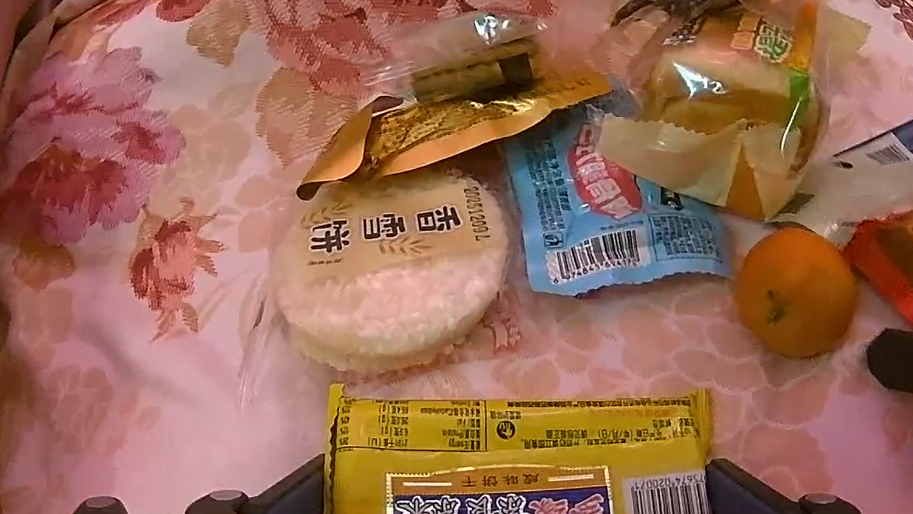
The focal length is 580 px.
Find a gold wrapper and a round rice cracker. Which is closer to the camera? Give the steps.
Gold wrapper: at (440, 127), depth ≈ 17.9 cm
Round rice cracker: at (386, 275), depth ≈ 15.8 cm
Compare the depths: 15.8 < 17.9
Answer: round rice cracker
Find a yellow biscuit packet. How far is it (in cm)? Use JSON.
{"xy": [518, 491], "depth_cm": 12.8}
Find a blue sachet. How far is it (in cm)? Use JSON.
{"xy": [603, 213], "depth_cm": 17.5}
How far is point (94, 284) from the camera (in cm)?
19.1
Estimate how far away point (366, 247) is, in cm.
16.2
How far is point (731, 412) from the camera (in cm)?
15.6
